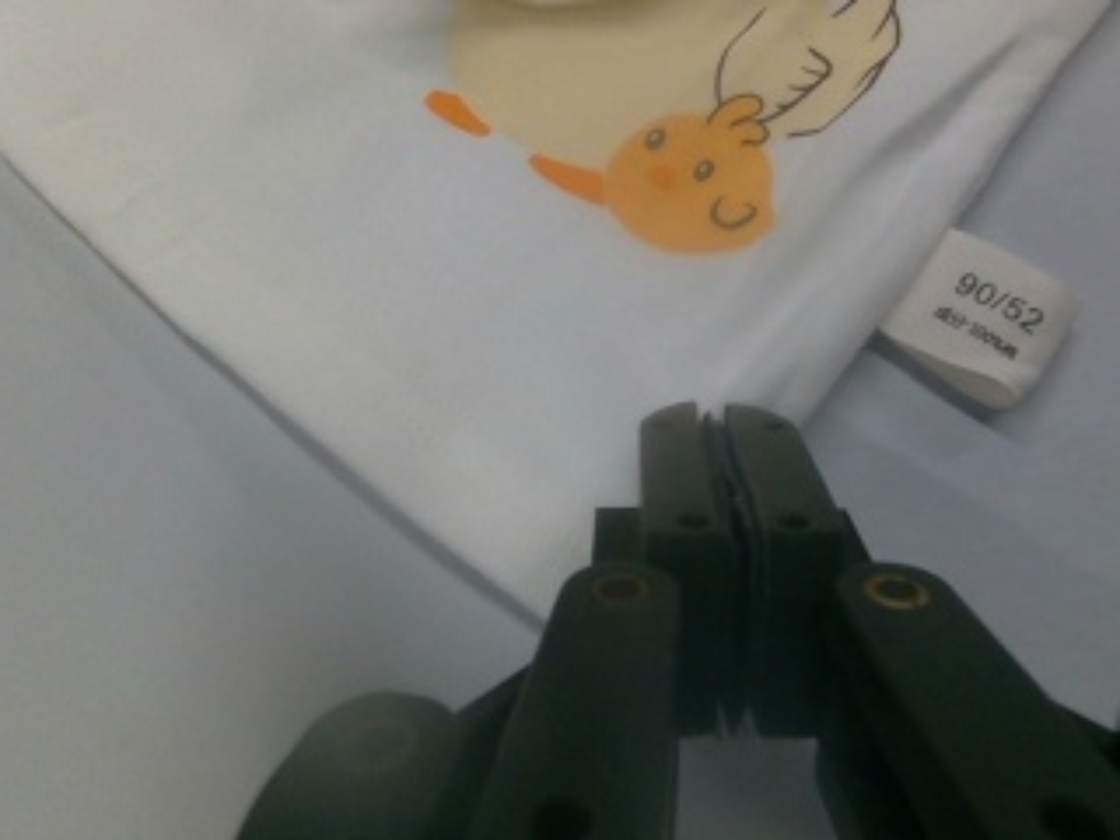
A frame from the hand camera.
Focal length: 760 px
the small size label width across:
0.9 inches
